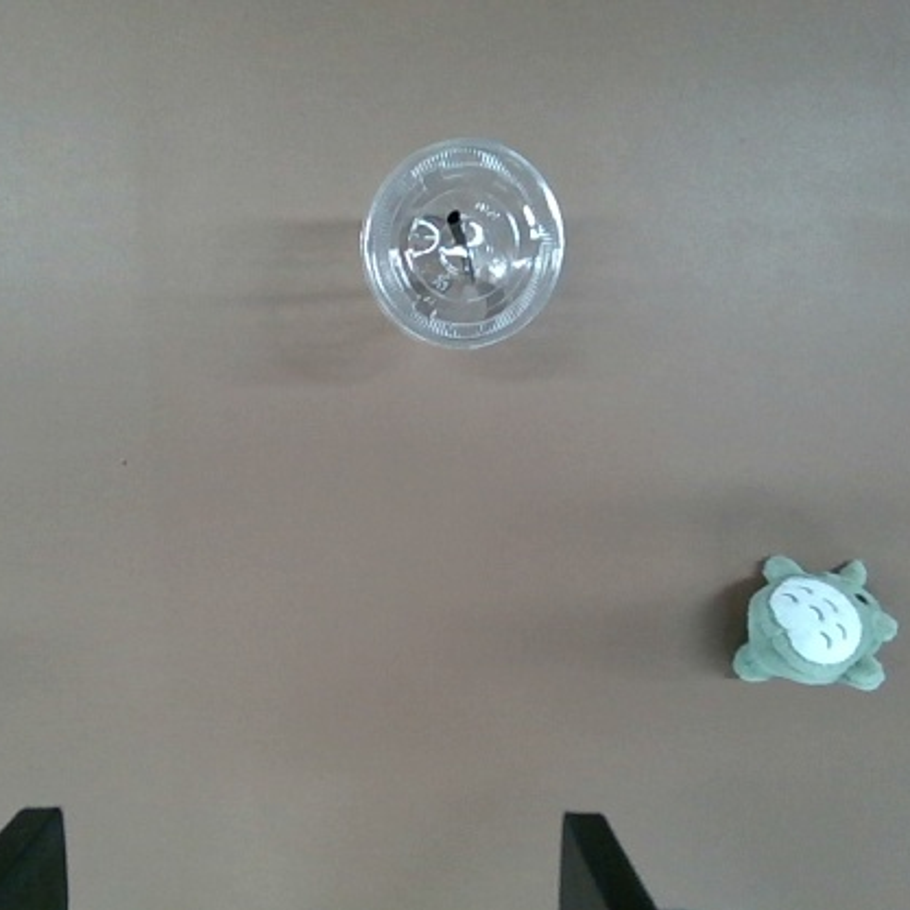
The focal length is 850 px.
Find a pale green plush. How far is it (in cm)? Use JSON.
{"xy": [817, 627], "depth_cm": 56.1}
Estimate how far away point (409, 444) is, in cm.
57.8
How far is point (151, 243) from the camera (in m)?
0.538
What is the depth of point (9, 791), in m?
0.622
